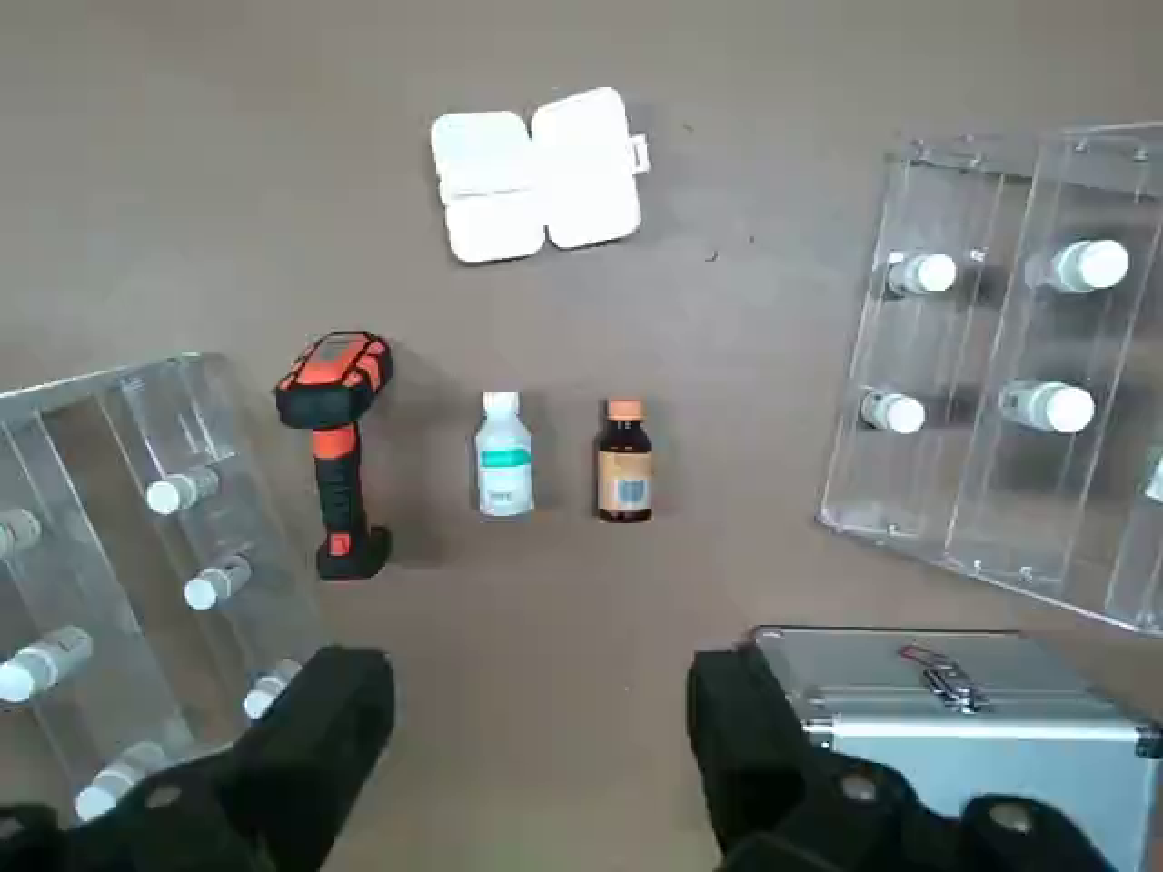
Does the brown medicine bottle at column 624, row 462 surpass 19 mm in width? yes
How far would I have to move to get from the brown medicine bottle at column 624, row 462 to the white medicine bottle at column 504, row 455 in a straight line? It comes to 96 mm.
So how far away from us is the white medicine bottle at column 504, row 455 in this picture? Approximately 561 mm.
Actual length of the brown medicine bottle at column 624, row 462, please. Around 98 mm, longest side.
